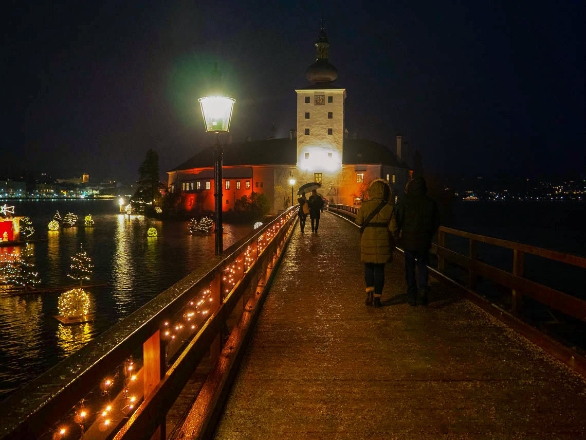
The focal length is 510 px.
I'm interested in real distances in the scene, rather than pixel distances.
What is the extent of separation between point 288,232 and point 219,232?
14.3 meters

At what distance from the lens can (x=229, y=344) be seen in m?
5.78

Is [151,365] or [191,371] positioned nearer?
[151,365]

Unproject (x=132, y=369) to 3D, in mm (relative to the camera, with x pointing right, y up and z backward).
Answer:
(-1837, -1710, -5797)

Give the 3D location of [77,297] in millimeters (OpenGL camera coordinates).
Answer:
(-6422, -2302, -15086)

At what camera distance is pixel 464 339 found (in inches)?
248

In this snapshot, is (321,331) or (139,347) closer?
(139,347)

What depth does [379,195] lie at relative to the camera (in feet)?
25.5

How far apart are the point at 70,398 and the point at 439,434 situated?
283 cm

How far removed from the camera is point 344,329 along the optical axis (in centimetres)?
688

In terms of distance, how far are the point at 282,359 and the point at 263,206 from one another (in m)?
63.2

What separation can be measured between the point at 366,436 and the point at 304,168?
229 ft

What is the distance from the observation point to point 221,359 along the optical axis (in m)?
5.20

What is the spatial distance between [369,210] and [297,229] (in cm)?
1919

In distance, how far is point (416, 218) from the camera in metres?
7.95

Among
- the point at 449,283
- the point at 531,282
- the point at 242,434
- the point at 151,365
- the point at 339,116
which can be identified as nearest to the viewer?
the point at 151,365

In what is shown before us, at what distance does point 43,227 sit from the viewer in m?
54.7

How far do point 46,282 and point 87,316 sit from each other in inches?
272

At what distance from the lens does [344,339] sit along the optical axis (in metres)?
6.40

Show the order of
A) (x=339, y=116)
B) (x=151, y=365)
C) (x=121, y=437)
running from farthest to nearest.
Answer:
(x=339, y=116) > (x=151, y=365) > (x=121, y=437)

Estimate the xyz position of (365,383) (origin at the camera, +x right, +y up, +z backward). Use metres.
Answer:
(0.70, -1.57, -4.87)

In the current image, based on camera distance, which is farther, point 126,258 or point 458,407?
point 126,258

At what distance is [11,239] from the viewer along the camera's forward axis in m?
35.0
